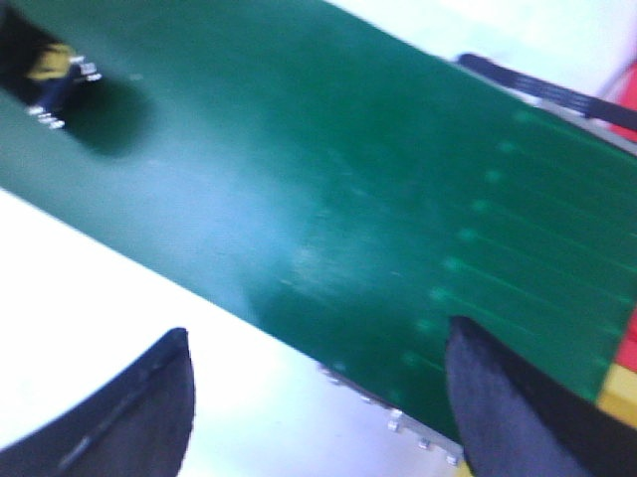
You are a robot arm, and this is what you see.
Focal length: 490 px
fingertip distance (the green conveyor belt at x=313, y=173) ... 0.115 m
